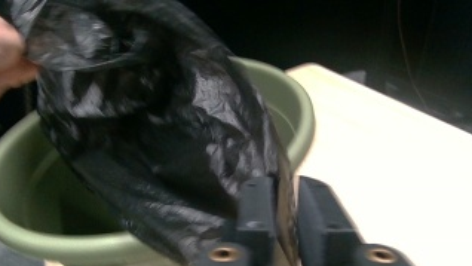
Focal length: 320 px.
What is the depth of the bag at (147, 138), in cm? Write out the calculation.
Physical size ≈ 8.7 cm
Opposite edges: (87, 184), (239, 70)
Size in pixels = √((239 - 87)² + (184 - 70)²) = 190 px
Depth = focal length · physical size / size in pixels = 320 · 8.7 / 190 = 14.7 cm
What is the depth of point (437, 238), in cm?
35.2
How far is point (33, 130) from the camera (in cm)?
23.7
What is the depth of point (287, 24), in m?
1.39
